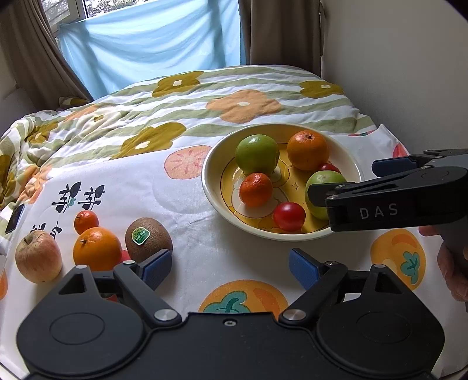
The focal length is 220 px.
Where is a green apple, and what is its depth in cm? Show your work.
Pixel: (257, 153)
Endpoints: (234, 155), (279, 154)
Size in pixels = √((279 - 234)² + (155 - 154)²) = 45 px
True size ≈ 5.5 cm
Depth = focal length · true size / size in pixels = 220 · 5.5 / 45 = 26.9 cm
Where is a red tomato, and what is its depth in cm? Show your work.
Pixel: (288, 214)
Endpoints: (282, 229), (295, 203)
Size in pixels = √((295 - 282)² + (229 - 203)²) = 29 px
True size ≈ 3.1 cm
Depth = focal length · true size / size in pixels = 220 · 3.1 / 29 = 23.5 cm
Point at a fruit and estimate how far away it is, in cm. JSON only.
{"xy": [307, 148], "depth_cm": 25.7}
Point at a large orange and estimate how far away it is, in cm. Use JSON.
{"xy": [98, 248], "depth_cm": 19.3}
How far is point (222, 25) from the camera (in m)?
1.118
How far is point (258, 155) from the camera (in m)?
0.254
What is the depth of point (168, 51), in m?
1.205
